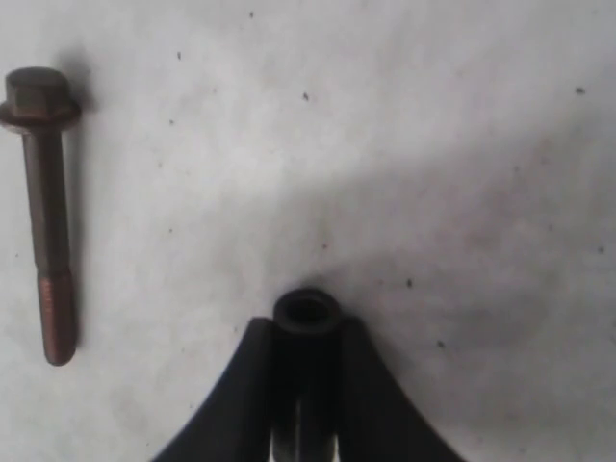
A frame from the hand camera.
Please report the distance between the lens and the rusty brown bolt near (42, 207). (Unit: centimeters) 12.3 centimeters.
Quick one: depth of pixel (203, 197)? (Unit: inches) 4.7 inches.
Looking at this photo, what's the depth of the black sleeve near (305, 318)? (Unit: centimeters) 11.6 centimeters.
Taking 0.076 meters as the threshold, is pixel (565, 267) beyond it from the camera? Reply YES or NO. YES.
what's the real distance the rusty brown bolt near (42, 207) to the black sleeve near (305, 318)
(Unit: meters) 0.071 meters.
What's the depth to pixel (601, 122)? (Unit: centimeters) 9.2 centimeters.
